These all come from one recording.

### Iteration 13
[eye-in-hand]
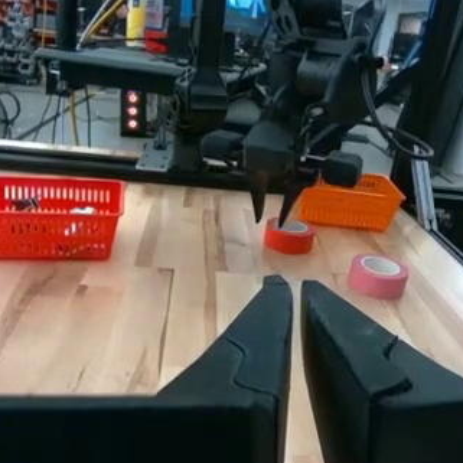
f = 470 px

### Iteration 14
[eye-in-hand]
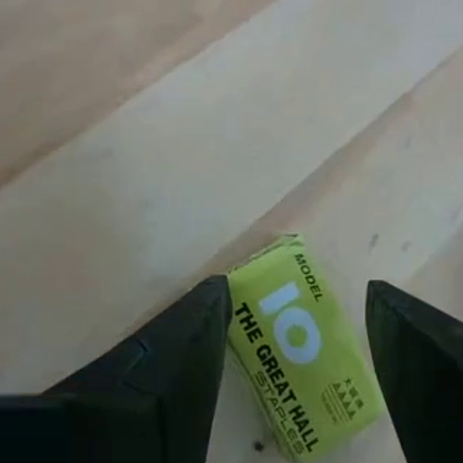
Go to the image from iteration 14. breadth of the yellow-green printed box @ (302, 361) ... 2.7 cm
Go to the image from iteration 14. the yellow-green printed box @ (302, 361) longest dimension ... 5.1 cm
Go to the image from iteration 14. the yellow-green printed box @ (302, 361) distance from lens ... 11.1 cm
